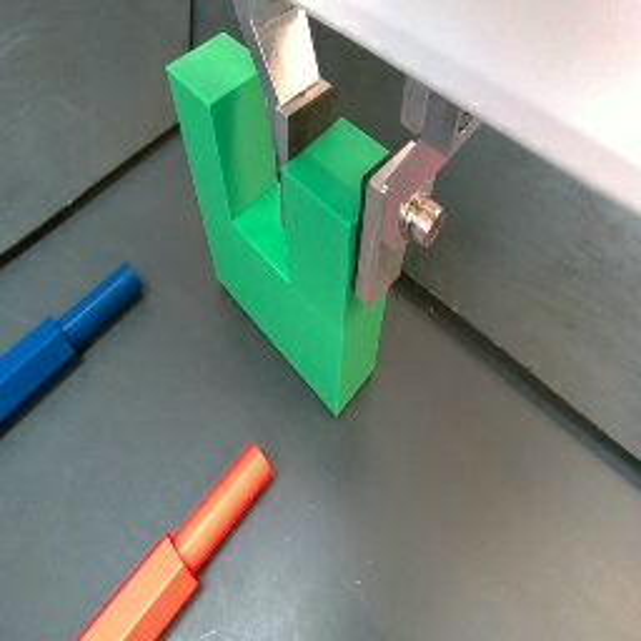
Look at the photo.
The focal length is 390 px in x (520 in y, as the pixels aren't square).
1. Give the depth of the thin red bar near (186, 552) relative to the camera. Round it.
Close to 6 in.
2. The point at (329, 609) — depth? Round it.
Depth: 6 in.
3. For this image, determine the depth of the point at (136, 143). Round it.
It's about 12 in away.
